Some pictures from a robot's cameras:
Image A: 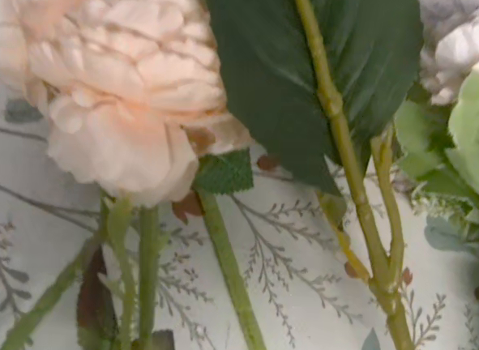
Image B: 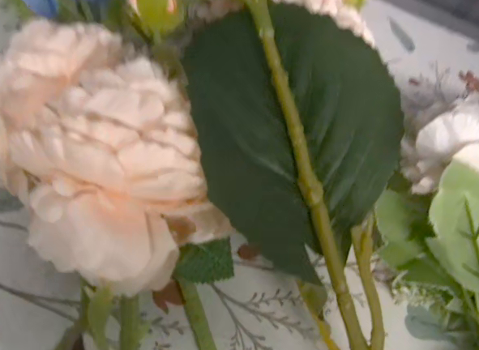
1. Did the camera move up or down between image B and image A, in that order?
down
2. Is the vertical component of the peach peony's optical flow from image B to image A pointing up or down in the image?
up
